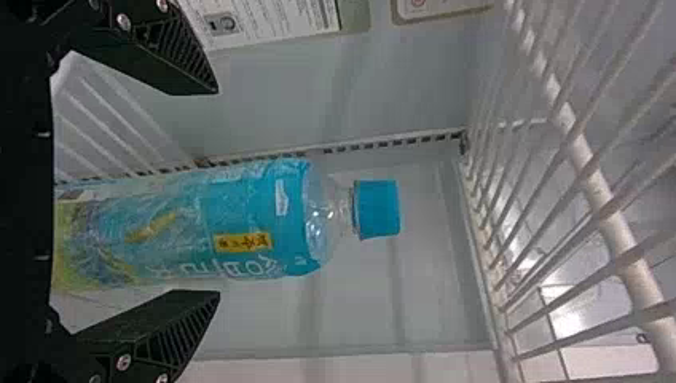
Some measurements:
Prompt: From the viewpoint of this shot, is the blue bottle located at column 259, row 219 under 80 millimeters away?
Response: No.

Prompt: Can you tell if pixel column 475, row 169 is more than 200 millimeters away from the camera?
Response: Yes.

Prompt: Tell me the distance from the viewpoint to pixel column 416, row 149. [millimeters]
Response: 349 millimeters.

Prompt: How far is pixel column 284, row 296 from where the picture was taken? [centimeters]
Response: 32.8 centimeters.

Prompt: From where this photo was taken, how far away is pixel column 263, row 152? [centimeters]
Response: 35.8 centimeters.

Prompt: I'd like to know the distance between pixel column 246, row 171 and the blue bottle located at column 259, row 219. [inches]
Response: 1.1 inches.

